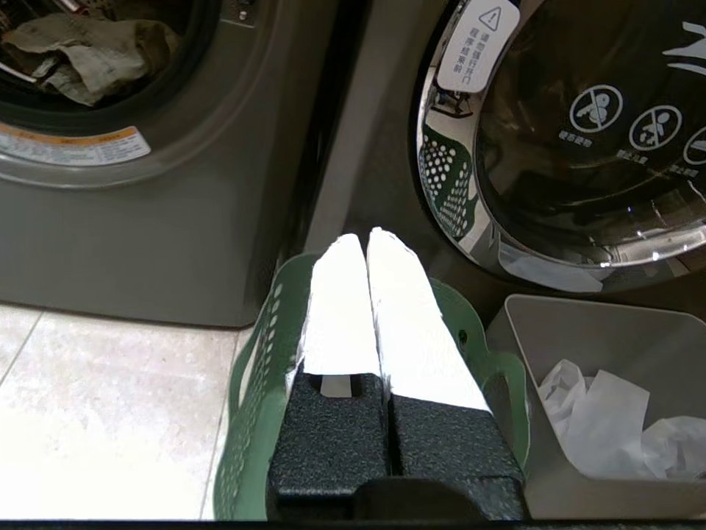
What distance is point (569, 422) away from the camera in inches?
30.65

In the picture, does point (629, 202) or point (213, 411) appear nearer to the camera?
point (629, 202)

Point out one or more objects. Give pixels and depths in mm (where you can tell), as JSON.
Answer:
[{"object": "grey bin", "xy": [596, 332], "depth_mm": 779}, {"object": "green laundry basket", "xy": [254, 412]}]

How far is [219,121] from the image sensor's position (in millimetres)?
568

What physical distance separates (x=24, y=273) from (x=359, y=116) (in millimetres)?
578

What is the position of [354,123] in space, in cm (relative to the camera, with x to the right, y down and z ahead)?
(0.0, -17.0, 57.2)

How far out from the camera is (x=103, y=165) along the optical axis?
1.968ft

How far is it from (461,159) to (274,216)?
0.912 ft

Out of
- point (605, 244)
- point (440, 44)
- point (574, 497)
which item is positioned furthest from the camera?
point (605, 244)

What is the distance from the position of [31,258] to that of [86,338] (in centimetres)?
16.3

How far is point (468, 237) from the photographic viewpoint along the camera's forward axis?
656 millimetres

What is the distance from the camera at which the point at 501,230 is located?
64.6cm

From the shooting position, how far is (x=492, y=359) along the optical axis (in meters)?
0.561

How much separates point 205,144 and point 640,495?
669 mm

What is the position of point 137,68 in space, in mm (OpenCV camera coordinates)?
(-286, -259, 608)

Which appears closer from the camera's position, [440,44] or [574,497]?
[440,44]

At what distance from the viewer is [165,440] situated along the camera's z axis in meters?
0.696

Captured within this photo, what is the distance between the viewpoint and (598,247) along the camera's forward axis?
67.9 centimetres
